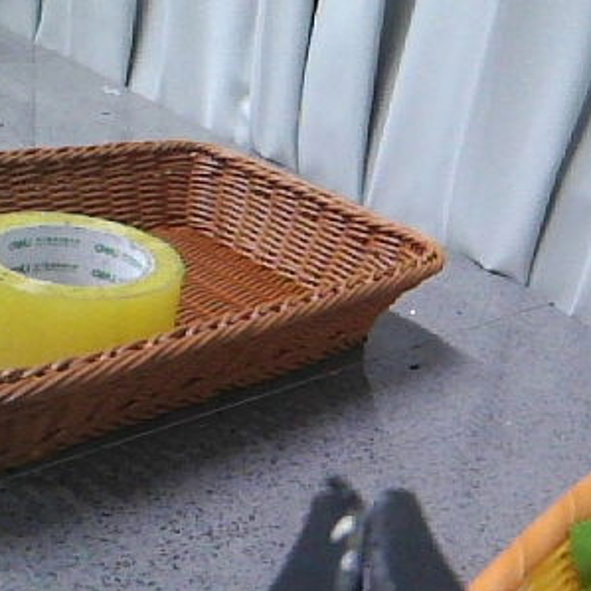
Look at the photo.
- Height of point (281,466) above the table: 0.000 m.
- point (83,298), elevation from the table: 0.065 m.
